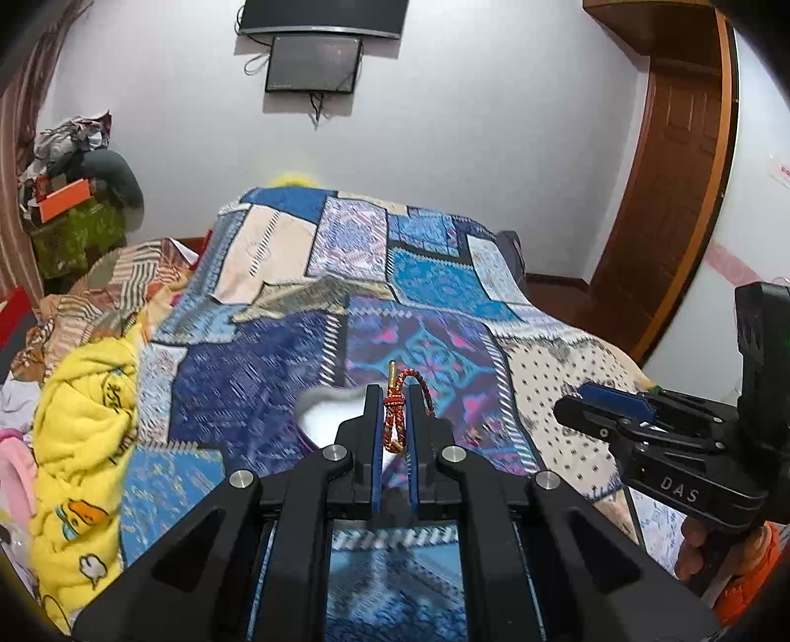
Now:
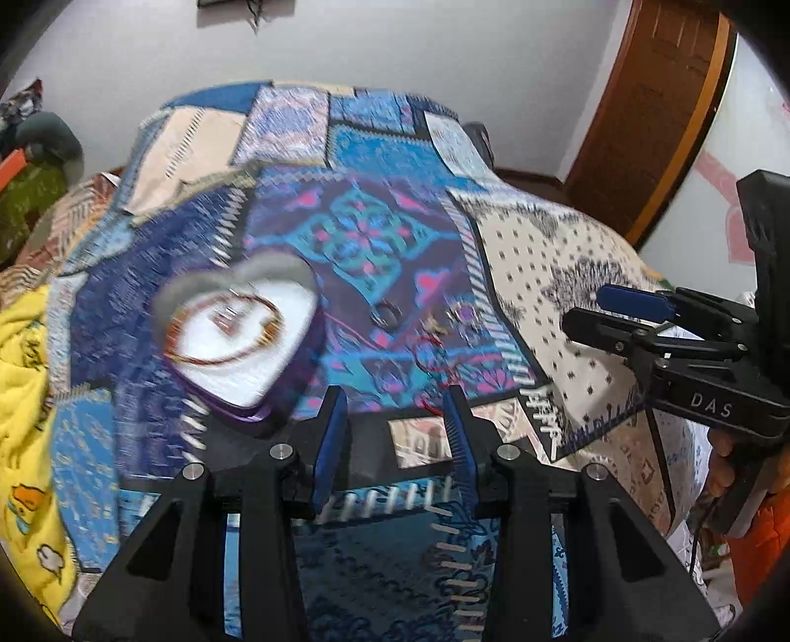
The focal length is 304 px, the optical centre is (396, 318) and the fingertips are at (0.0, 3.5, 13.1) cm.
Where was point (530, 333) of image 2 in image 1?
[539, 439]
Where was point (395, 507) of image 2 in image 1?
[424, 541]
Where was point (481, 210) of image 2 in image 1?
[511, 344]
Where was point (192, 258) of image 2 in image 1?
[305, 370]
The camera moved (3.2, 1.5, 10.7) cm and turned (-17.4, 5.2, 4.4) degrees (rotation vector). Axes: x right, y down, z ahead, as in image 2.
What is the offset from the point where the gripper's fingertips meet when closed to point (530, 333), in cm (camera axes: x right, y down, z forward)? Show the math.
In image 1: (539, 439)
Lens distortion: too large to triangulate
Depth by eye ≈ 21.8 cm
Right of the camera ≈ 10.3 cm
Down from the camera ≈ 1.2 cm
From the fingertips = (right, down, depth) − fingertips = (10.3, 1.2, 21.8) − (0.0, 3.5, 13.1) = (10.3, -2.3, 8.7) cm
Would the fingertips close on that exact spot? no
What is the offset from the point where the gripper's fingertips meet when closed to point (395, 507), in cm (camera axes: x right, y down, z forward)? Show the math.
In image 1: (424, 541)
Lens distortion: too large to triangulate
Depth by eye ≈ 11.8 cm
Right of the camera ≈ 0.0 cm
Down from the camera ≈ 8.6 cm
From the fingertips = (right, down, depth) − fingertips = (0.0, 8.6, 11.8) − (0.0, 3.5, 13.1) = (0.0, 5.1, -1.3) cm
Would the fingertips close on that exact spot? no
